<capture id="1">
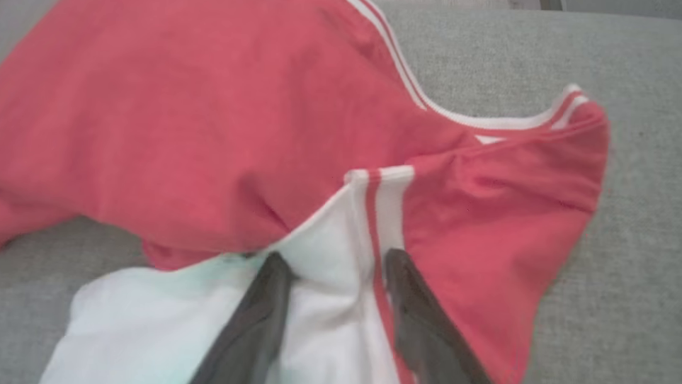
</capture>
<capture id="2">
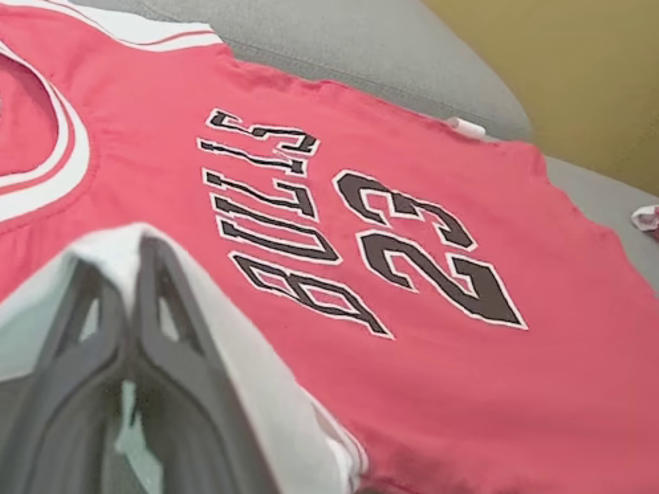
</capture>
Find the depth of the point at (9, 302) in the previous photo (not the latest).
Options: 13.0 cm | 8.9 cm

13.0 cm

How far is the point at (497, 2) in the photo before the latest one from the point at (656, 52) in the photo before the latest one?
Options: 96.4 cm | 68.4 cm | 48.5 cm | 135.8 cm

68.4 cm

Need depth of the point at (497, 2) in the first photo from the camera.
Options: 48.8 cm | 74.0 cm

74.0 cm

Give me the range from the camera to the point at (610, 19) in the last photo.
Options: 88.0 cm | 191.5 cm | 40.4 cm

88.0 cm

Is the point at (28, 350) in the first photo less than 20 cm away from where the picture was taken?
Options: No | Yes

Yes

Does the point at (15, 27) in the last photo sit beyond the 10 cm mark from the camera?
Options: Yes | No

Yes

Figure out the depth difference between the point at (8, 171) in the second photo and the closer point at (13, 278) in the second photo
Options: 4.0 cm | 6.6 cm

4.0 cm

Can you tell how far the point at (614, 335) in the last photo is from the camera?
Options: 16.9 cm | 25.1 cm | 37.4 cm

37.4 cm

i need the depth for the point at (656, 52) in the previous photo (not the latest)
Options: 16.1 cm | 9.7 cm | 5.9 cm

16.1 cm

